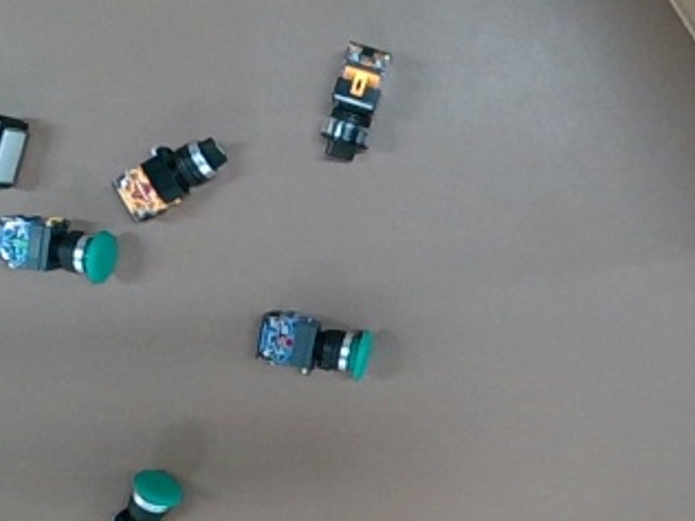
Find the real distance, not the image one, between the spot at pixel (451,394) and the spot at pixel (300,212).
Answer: 17.5 centimetres
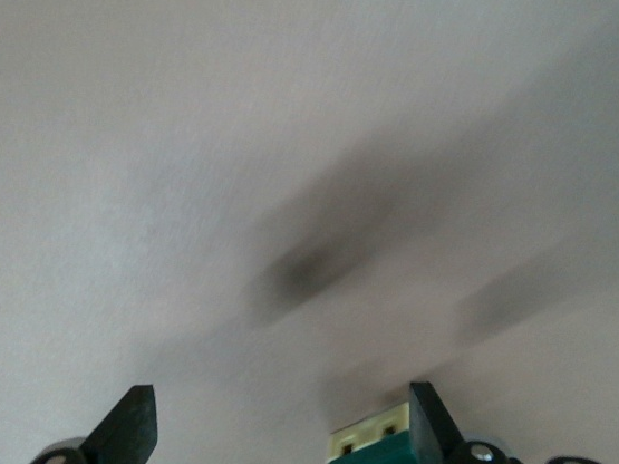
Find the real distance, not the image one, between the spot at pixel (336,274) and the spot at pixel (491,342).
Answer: 6.9 centimetres
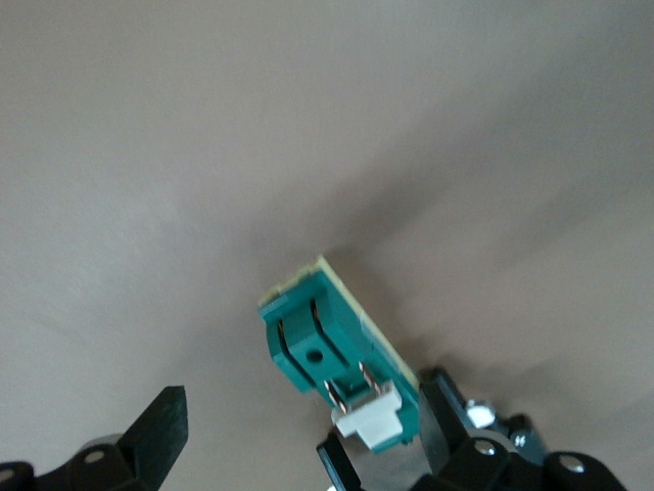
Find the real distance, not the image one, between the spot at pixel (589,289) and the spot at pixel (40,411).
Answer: 37.4 centimetres
